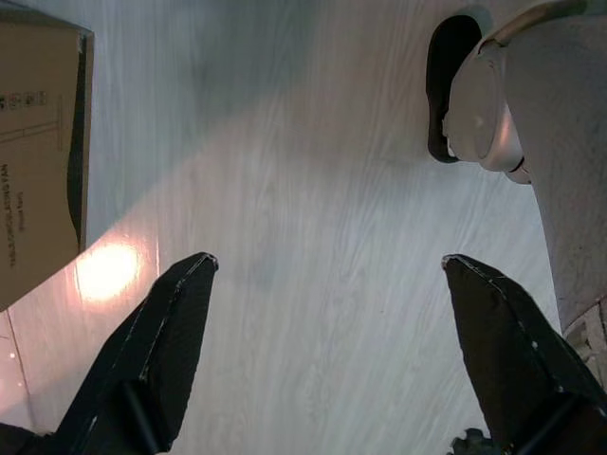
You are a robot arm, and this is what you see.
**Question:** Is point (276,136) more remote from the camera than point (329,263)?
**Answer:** nope

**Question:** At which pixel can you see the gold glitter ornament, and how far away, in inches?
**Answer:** There isn't a gold glitter ornament in this view.

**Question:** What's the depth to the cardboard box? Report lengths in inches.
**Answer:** 20.4 inches

